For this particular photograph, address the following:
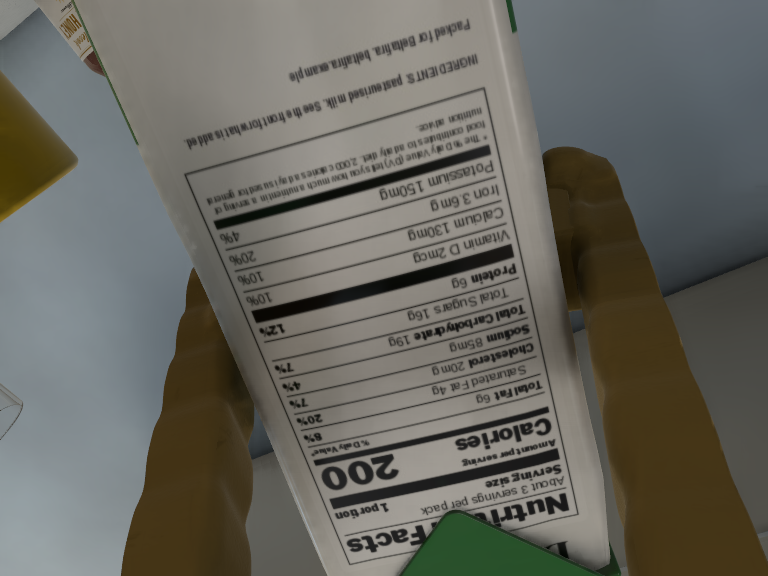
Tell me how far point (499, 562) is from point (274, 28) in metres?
0.104

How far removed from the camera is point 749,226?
540 mm

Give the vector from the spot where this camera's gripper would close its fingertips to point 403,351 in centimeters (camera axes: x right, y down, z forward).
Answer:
(-0.1, 2.2, -5.7)

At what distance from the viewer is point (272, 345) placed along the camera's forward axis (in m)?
0.117

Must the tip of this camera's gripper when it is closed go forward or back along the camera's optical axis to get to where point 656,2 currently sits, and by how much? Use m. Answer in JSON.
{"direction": "forward", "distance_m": 0.295}

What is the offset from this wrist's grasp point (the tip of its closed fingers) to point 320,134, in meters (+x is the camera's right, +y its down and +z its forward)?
(-0.014, -0.011, -0.072)

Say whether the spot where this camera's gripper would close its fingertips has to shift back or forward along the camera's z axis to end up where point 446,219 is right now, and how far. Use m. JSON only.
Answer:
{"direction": "back", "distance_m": 0.067}

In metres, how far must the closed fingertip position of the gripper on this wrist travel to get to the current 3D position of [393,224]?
0.067

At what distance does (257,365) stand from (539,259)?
5.0cm

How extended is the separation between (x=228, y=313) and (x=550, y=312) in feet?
0.173

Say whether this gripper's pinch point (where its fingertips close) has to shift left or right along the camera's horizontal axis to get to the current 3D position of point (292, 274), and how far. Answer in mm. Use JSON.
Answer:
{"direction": "left", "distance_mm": 19}

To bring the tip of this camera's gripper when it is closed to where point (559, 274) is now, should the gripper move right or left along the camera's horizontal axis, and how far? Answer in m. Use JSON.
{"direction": "right", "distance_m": 0.024}

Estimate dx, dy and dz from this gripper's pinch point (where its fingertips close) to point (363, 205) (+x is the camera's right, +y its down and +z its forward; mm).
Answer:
(-7, -1, -68)

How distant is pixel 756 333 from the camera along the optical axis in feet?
1.611

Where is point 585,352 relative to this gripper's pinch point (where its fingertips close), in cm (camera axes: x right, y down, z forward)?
(16.3, 6.5, 40.8)

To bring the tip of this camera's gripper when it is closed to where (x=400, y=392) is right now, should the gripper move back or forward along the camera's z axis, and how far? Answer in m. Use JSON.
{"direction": "back", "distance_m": 0.053}

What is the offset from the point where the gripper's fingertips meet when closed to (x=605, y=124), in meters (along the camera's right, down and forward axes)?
(0.159, -0.109, 0.342)

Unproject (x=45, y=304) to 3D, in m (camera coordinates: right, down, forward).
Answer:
(-0.332, 0.016, 0.687)

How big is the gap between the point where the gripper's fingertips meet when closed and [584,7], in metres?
0.376

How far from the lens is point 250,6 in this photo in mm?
93
